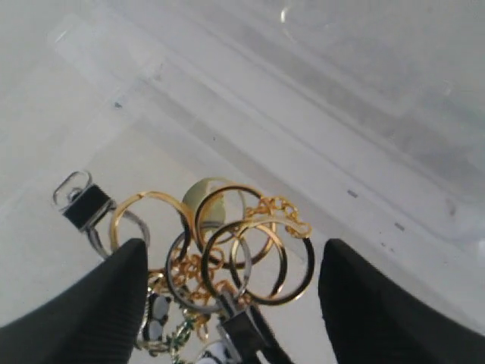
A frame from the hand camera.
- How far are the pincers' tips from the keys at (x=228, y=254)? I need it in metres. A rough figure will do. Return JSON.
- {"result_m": 0.05}
